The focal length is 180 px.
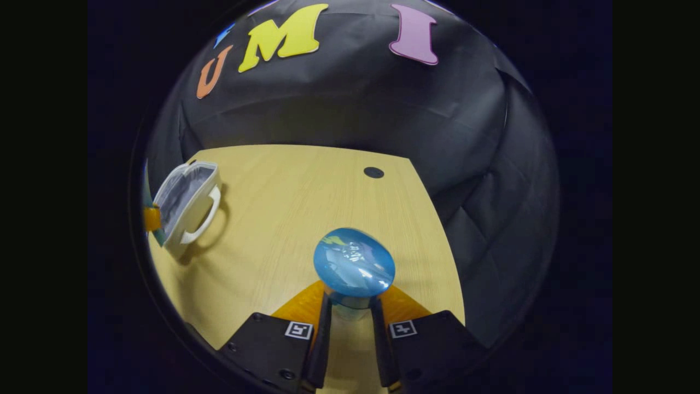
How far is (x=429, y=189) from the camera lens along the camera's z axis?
25.01 inches

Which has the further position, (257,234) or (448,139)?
(448,139)

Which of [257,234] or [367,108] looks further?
[367,108]

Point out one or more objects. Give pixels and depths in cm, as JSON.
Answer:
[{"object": "blue-capped bottle", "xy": [354, 263], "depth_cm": 8.1}]

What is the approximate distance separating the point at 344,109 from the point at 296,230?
409 mm

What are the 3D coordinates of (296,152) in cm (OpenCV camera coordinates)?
(-16.7, -16.1, 48.3)

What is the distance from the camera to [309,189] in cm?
35.6

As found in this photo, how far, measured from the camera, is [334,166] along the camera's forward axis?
1.441ft

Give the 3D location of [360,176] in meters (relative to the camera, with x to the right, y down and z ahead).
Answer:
(0.021, -0.064, 0.414)

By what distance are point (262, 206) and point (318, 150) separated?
11.31 inches

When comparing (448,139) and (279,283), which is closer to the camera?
(279,283)

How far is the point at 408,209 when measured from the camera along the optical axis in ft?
1.125

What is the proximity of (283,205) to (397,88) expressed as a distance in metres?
0.463

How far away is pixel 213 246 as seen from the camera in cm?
21.3

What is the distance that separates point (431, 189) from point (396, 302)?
2.052ft

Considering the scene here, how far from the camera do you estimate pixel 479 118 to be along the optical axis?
1.307 ft

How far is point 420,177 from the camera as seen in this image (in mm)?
598

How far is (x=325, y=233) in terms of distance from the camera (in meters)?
0.273
